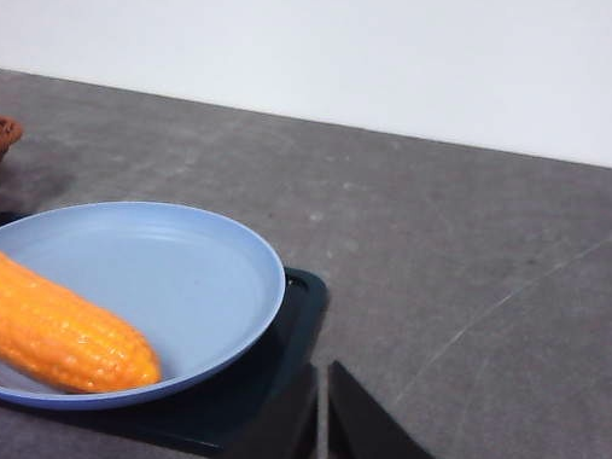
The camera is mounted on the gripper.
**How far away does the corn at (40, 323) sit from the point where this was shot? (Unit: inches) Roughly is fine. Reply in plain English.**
The distance from the camera to the corn at (40, 323) is 10 inches.

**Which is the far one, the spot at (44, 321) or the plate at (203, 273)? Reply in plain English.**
Between the spot at (44, 321) and the plate at (203, 273), the object deeper in the scene is the plate at (203, 273).

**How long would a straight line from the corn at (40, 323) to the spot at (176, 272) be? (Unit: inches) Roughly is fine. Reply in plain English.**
The estimated distance from the spot at (176, 272) to the corn at (40, 323) is 5 inches.

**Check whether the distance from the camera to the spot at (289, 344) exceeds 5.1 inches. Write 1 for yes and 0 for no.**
1

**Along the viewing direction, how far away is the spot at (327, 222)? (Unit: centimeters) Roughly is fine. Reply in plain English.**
From the lens, the spot at (327, 222) is about 48 centimeters away.

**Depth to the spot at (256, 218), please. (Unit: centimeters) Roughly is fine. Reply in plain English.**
Looking through the camera, the spot at (256, 218) is about 48 centimeters away.

